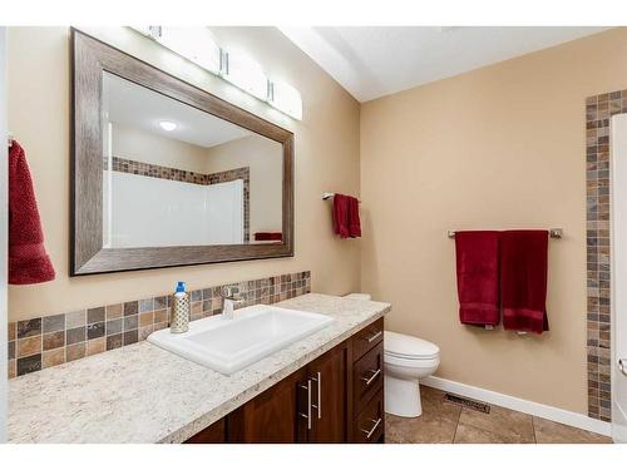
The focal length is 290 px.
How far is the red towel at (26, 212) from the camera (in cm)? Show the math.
Edge pixels: (15, 140), (15, 285)
True span: about 35.4 cm
Span in the image = 285 - 140 = 145 px
Depth = focal length * true span / span in the image = 290 * 35.4 / 145 = 70.8 cm
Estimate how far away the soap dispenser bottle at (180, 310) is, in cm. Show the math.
Edge pixels: (179, 280), (179, 333)
True span: about 19.7 cm
Span in the image = 333 - 280 = 53 px
Depth = focal length * true span / span in the image = 290 * 19.7 / 53 = 107.8 cm
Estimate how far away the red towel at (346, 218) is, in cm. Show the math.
Edge pixels: (343, 194), (346, 238)
True span: about 32.2 cm
Span in the image = sqrt((346 - 343)^2 + (238 - 194)^2) = 44 px
Depth = focal length * true span / span in the image = 290 * 32.2 / 44 = 212.2 cm
